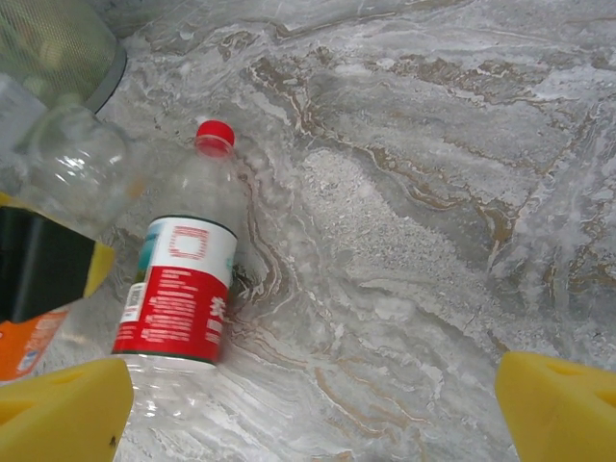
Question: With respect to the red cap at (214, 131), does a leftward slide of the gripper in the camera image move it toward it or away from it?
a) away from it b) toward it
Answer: b

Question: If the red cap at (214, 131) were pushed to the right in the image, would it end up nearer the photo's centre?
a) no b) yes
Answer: b

